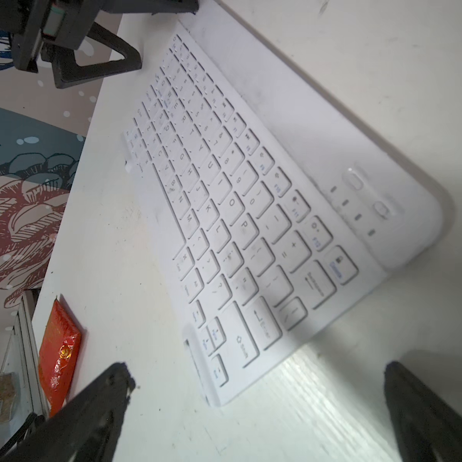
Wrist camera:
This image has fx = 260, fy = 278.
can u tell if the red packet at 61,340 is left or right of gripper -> Left
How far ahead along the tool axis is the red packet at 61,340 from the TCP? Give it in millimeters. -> 135 mm
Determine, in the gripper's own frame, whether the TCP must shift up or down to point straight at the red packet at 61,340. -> Down
